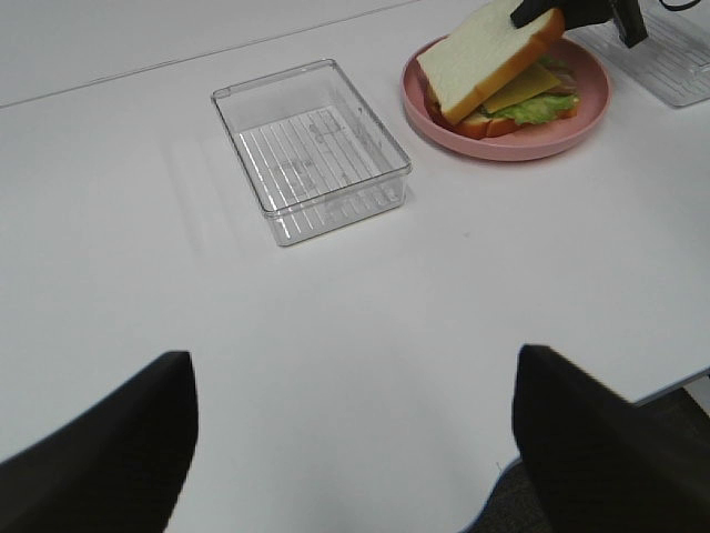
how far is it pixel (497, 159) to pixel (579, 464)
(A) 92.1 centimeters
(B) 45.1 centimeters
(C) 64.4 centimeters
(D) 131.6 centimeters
B

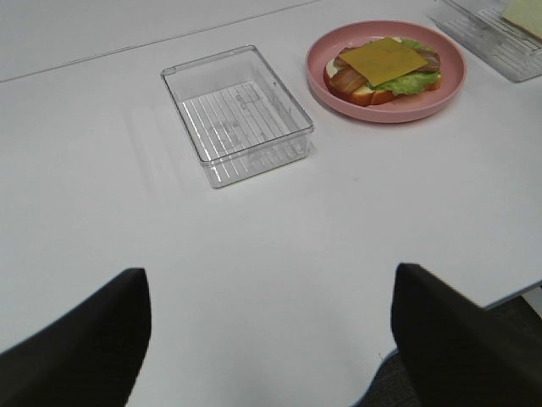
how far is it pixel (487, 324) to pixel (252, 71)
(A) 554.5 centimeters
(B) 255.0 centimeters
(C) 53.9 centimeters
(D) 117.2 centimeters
C

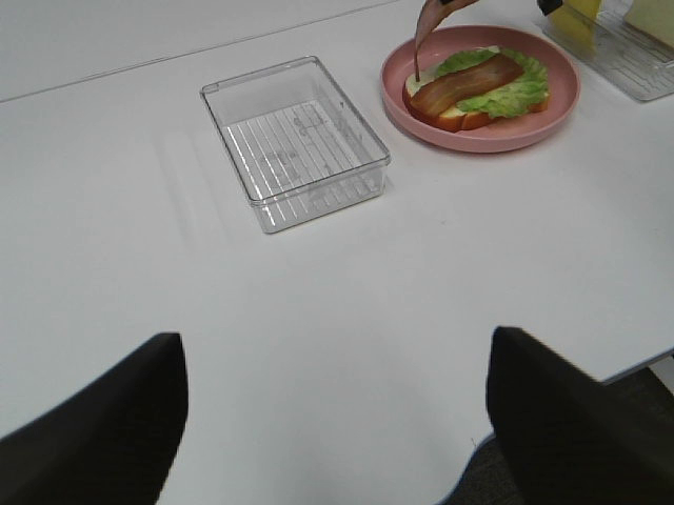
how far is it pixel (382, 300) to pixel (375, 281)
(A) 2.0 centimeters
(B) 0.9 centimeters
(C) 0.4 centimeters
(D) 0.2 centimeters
A

